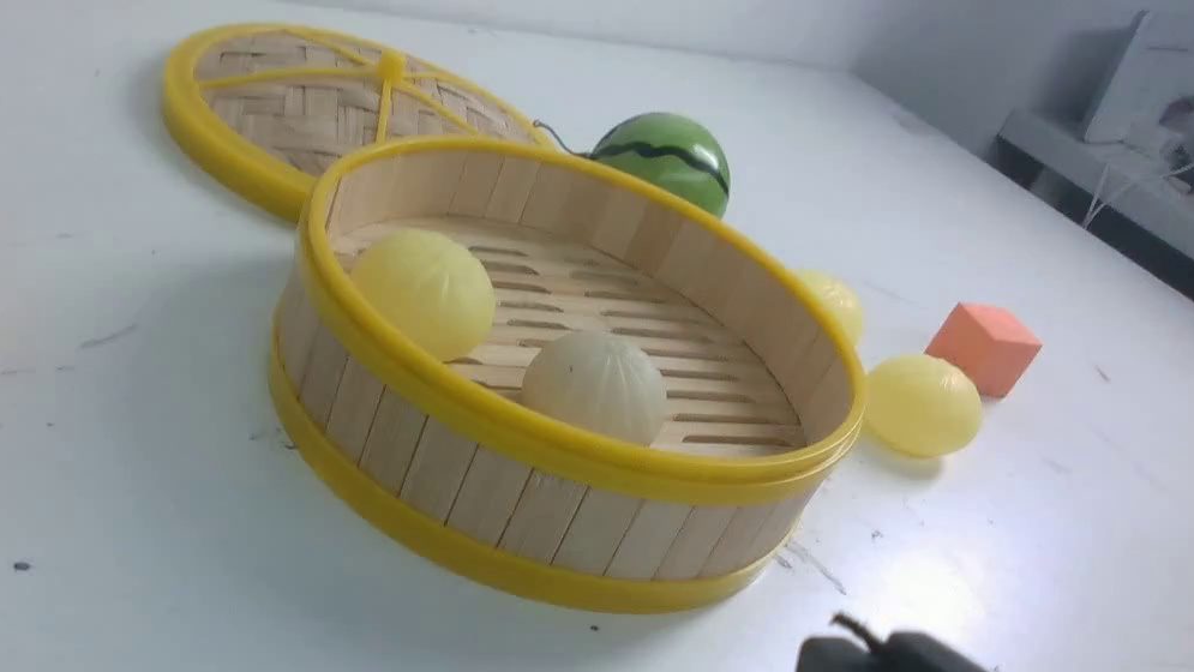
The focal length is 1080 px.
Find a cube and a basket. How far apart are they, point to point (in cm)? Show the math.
Cube: at (985, 346), depth ~ 56.9 cm
Basket: at (511, 421), depth ~ 32.6 cm
Gap in the image plane ~ 26.6 cm
Depth gap = 56.9 - 32.6 = 24.3 cm
Total distance = sqrt(gap in the image plane**2 + depth gap**2) = sqrt(26.6**2 + 24.3**2) = 36.0 cm
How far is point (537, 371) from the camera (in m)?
0.381
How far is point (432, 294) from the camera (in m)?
0.390
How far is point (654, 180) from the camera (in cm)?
53.2
